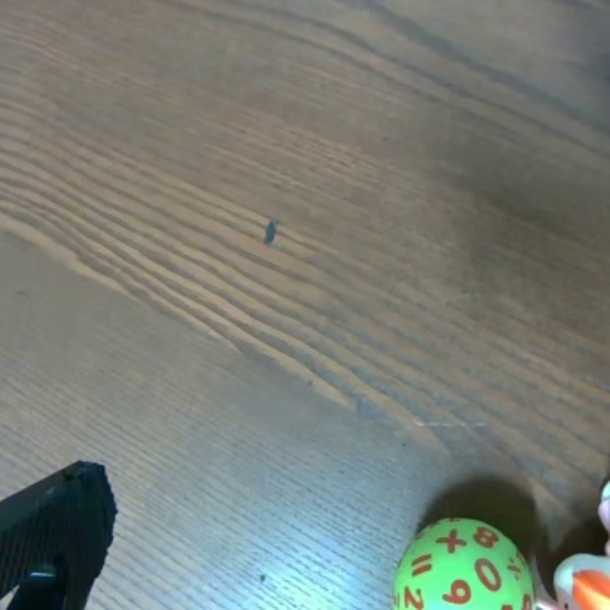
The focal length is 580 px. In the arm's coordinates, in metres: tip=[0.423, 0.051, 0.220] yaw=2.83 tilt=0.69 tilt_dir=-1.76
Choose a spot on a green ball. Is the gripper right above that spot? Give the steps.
Green ball: pixel (462, 568)
Spot straight below the gripper: (411, 448)
Gap right in the image ≈ 0.023 m
Gap up in the image ≈ -0.049 m
Image right, in the arm's axes = (cos(yaw), sin(yaw)) = (cos(2.83), sin(2.83)) = (-0.952, 0.307)
Image up, in the arm's axes = (-sin(yaw), cos(yaw)) = (-0.307, -0.952)
Move = gap right * image right + gap up * image up = 0.023 * (-0.952, 0.307) + (-0.049) * (-0.307, -0.952) = (-0.007, 0.054) m
New position = tip + move = (0.423, 0.051) + (-0.007, 0.054) = (0.416, 0.105) m
Length of the move = sqrt((-0.007)^2 + 0.054^2) = 0.054 m
Lined up (within 0.02 m)? 0.054 >= 0.02, so no
